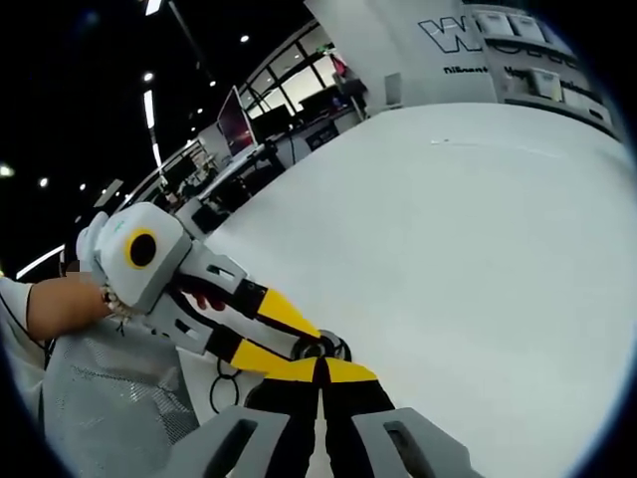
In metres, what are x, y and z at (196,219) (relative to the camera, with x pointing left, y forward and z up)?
(2.105, 3.095, 0.604)

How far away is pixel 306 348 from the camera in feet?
0.460

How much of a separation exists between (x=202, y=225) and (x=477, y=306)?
376.5 cm

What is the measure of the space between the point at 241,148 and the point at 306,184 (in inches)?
16.59

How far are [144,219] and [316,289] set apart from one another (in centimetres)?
16.4

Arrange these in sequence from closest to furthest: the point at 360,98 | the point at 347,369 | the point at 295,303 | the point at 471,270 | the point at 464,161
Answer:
the point at 347,369 < the point at 471,270 < the point at 295,303 < the point at 464,161 < the point at 360,98

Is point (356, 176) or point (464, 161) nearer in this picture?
point (464, 161)

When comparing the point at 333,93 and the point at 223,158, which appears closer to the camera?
the point at 333,93

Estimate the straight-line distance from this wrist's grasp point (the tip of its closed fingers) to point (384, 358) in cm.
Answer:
4.1

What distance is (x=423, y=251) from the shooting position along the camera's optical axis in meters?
0.179

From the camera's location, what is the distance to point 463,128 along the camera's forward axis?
1.148ft

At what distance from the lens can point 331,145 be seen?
65.7cm

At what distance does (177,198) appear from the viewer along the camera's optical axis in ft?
9.716

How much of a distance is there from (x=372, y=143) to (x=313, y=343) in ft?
1.701

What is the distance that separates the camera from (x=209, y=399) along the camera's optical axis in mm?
154

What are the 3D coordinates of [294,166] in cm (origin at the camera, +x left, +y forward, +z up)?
(8.8, 65.0, 29.3)

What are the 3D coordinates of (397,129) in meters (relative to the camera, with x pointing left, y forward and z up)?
(-0.227, 0.511, 0.369)

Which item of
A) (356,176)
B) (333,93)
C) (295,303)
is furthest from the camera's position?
(333,93)

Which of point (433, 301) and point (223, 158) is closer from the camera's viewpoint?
point (433, 301)

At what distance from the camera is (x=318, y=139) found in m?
1.906

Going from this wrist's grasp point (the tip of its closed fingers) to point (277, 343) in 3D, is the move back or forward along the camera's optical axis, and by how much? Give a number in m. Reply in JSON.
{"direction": "forward", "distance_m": 0.054}

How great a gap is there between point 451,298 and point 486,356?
0.054 meters

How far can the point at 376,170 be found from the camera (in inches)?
13.72

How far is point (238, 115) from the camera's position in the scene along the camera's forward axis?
0.538m

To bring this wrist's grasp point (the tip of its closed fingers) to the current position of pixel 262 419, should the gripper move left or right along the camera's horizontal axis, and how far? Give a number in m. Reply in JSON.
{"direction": "left", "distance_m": 0.022}

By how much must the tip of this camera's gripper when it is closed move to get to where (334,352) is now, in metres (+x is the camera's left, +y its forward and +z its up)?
(-0.005, 0.005, -0.003)

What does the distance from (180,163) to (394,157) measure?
3.525m
